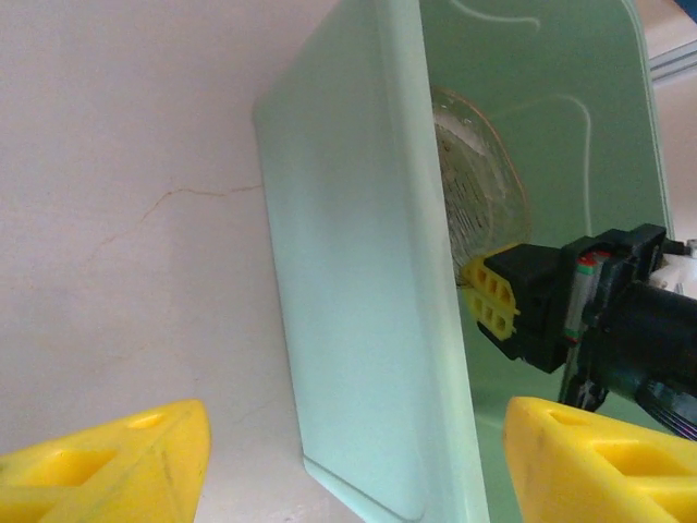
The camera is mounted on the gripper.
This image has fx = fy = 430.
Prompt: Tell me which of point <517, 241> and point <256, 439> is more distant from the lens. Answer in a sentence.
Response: Point <517, 241> is further away.

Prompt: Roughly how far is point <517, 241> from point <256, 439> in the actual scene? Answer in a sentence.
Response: That's roughly 28 cm.

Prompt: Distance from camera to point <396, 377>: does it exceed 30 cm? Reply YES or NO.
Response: NO

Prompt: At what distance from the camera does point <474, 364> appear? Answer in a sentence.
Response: The camera is 43 cm from point <474, 364>.

